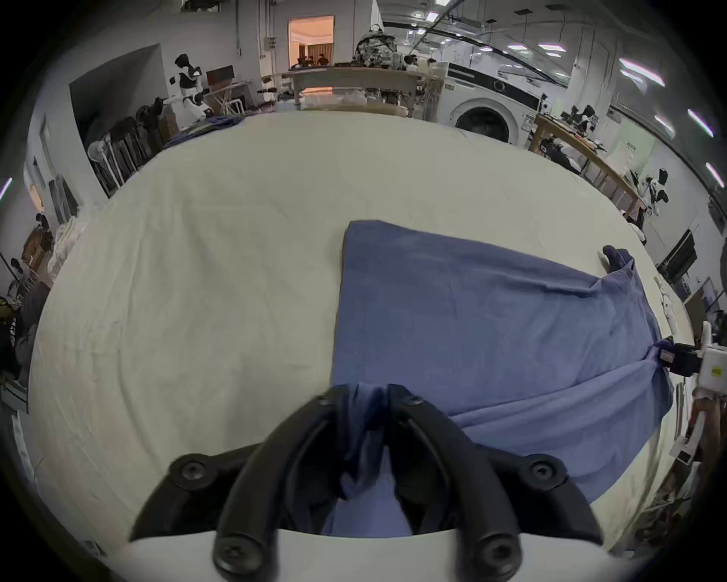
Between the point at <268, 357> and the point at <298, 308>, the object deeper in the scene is the point at <298, 308>.
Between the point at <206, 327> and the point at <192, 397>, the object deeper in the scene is the point at <206, 327>.
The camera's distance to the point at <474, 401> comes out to 5.7 in.
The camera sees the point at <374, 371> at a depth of 5.8 in.
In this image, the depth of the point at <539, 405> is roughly 5.4 in.
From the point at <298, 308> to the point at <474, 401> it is 6.3 in.
